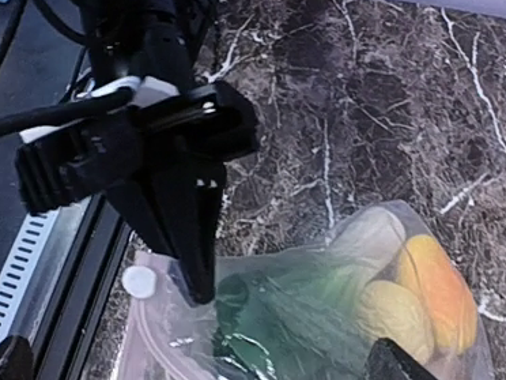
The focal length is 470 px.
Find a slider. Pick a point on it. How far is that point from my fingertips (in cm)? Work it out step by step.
Where the fingertips would meet: at (199, 367), depth: about 9.4 cm
Slider: at (136, 282), depth: about 21.5 cm
Forward = object depth - fingertip depth = 21.5 - 9.4 = 12.1 cm
Right of the fingertips: about -3.0 cm
Down from the fingertips: about 2.1 cm
Total distance = sqrt(forward^2 + right^2 + down^2) = sqrt(12.1^2 + (-3.0)^2 + 2.1^2) = 12.6 cm
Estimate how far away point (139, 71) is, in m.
0.237
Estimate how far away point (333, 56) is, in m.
0.602
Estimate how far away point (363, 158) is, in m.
0.500
